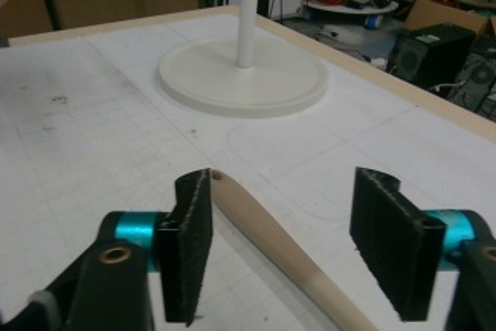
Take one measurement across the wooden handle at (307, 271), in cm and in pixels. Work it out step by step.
Actual size: about 1.8 cm
Opposite edges: (296, 283), (315, 264)
Apparent size = sqrt((315 - 296)^2 + (283 - 264)^2) = 27 px
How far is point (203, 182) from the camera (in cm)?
9.6
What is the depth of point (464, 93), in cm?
144.5
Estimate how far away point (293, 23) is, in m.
2.515
